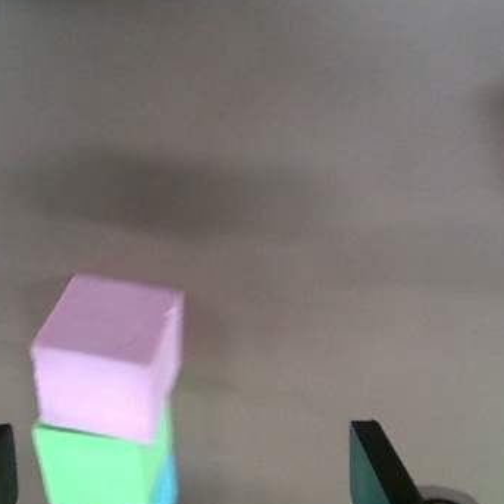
In a per-half count of items, which half's total, left or right, does the pink block near [106, 348] not add to?
right
Sideways bump of the pink block near [106, 348] with the gripper: leading edge is right or left, camera view?
left
